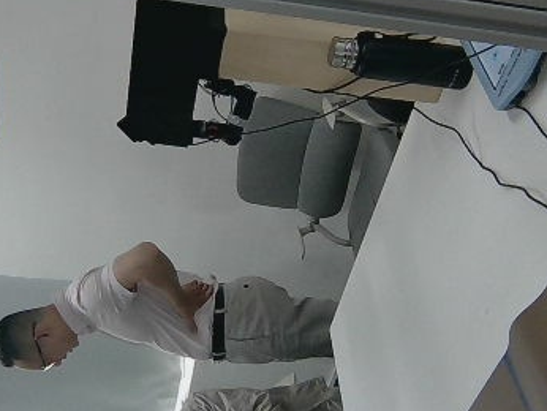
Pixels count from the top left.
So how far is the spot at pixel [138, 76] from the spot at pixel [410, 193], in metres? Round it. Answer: approx. 0.6 m
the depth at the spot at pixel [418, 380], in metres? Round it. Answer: approx. 1.3 m
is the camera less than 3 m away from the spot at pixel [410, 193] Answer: yes
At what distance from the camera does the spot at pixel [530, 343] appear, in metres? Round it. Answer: approx. 0.8 m
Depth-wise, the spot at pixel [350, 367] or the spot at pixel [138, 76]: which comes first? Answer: the spot at pixel [138, 76]
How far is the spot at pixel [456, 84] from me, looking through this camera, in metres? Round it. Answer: approx. 1.2 m
